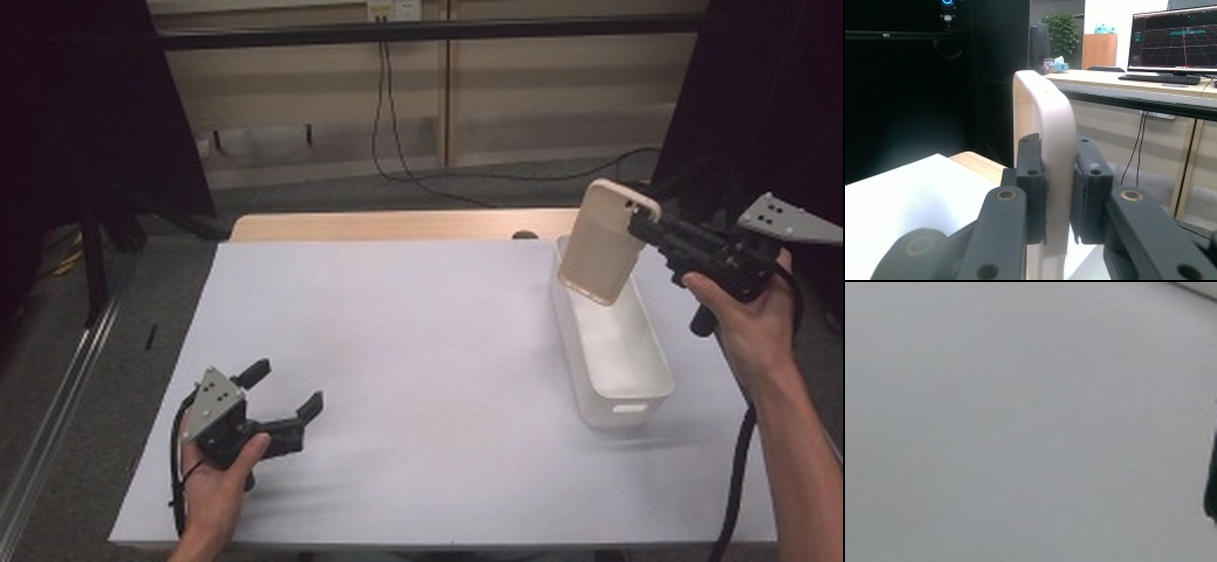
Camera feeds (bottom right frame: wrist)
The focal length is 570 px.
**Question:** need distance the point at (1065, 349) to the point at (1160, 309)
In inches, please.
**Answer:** Estimated: 4 inches.

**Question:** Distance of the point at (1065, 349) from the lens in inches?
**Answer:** The camera is 14 inches from the point at (1065, 349).

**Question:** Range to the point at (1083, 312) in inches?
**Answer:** Maybe 16 inches.

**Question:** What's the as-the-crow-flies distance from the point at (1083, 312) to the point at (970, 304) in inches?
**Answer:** I get 3 inches.

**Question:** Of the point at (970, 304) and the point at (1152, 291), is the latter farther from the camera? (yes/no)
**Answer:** Yes.

